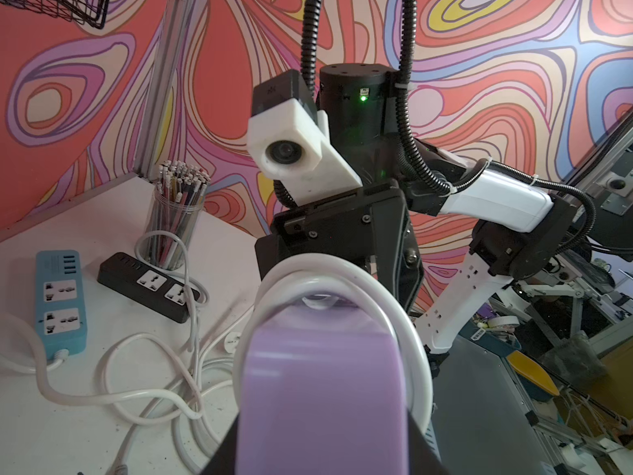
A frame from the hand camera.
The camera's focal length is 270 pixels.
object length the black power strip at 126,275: 0.151 m
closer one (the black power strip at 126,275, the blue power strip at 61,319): The blue power strip
